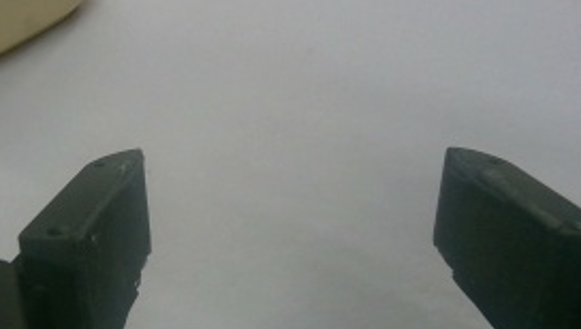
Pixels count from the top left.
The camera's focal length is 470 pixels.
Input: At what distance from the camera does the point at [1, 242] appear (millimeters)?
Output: 160 millimeters.
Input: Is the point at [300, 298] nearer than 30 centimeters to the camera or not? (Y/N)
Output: Y.
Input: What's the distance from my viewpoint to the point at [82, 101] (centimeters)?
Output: 19.4 centimeters.
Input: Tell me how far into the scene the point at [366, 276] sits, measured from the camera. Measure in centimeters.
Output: 14.5 centimeters.
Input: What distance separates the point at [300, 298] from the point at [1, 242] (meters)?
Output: 0.110 meters.
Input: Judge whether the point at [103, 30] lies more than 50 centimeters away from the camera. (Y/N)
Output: N.
